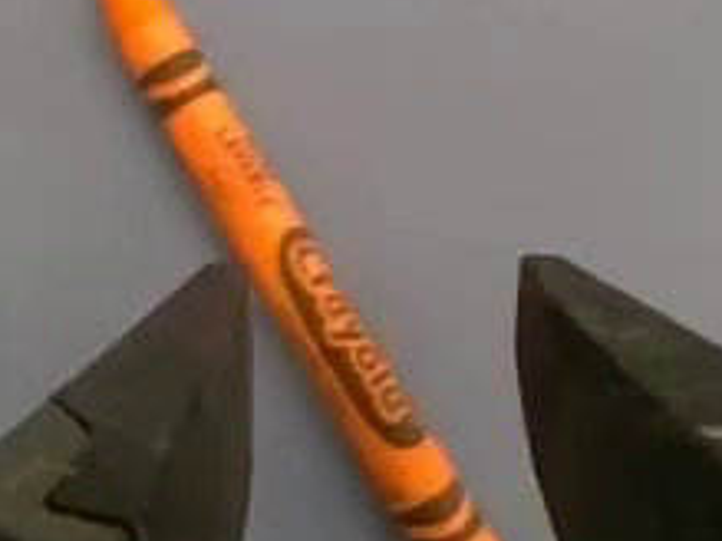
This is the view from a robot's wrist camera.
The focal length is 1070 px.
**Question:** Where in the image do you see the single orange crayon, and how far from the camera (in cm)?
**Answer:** (295, 275), 12.8 cm

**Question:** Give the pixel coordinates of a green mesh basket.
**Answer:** not in frame

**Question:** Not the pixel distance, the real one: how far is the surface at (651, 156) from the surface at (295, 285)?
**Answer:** 5.5 cm

